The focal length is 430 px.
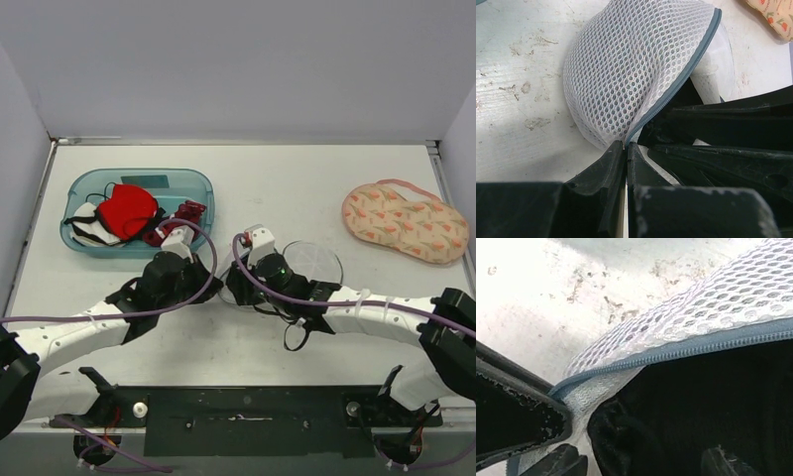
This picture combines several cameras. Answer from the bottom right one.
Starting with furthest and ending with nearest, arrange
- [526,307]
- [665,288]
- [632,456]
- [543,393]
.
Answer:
[526,307], [665,288], [632,456], [543,393]

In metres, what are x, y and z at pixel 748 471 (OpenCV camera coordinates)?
(0.031, 0.031, 0.112)

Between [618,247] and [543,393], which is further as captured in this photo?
[618,247]

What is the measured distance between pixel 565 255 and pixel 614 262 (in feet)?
0.107

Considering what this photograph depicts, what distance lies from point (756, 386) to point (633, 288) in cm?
9.4

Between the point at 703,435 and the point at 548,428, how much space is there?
0.089 metres

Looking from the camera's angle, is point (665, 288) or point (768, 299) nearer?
point (768, 299)

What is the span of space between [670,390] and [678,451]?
0.100 feet

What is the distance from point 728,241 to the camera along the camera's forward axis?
9.82 inches

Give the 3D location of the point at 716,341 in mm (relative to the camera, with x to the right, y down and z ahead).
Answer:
(23, -4, 121)

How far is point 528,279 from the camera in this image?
27.7 cm

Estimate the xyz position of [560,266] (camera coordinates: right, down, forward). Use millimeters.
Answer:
(-45, -55, 274)

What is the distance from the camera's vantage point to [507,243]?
0.288m

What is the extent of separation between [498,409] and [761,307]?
0.086m

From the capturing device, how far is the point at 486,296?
283 millimetres

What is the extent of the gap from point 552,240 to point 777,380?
163 mm

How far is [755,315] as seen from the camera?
118 mm

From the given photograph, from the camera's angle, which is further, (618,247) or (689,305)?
(618,247)

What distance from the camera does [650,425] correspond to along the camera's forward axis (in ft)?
0.687

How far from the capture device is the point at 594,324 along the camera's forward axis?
0.847ft

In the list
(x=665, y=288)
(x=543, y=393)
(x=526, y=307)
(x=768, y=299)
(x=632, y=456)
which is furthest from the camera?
(x=526, y=307)

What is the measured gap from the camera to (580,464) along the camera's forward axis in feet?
0.449

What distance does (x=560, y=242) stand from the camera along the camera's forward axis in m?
0.278
